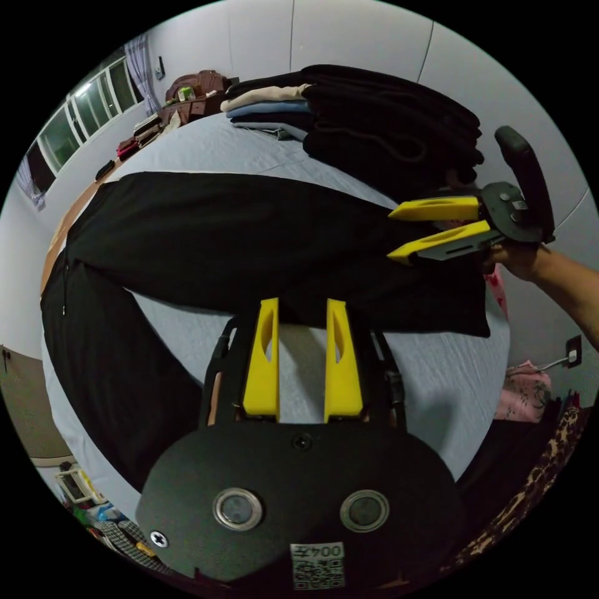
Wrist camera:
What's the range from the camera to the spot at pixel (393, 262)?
around 20.9 centimeters
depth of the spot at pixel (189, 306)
around 19.0 centimeters
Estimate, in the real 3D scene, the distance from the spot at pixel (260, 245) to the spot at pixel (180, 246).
around 11.8 centimeters
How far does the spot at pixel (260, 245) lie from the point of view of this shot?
around 20.4 centimeters
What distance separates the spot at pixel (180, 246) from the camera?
around 20.0 centimeters
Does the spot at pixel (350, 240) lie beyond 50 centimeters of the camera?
nope
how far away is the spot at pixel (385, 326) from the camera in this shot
around 19.8 centimeters
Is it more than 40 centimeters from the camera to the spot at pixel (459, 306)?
nope
